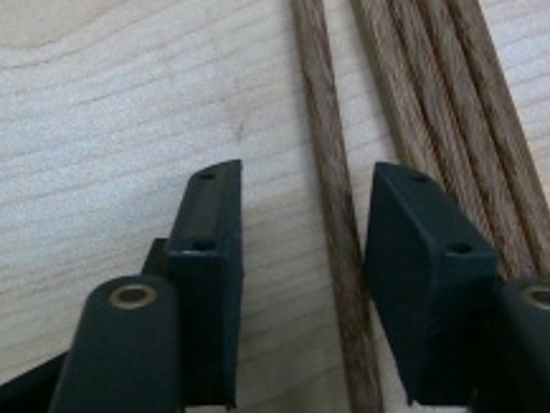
* **the spot at (371, 36) to the spot at (424, 345) depth separation:** 5 cm
* **farther item, the spot at (282, 348) vs the spot at (391, 221):** the spot at (282, 348)
* **the spot at (295, 366) to the spot at (381, 51) dist:** 7 cm
* **the spot at (424, 345)–the spot at (371, 36) distance:** 7 cm
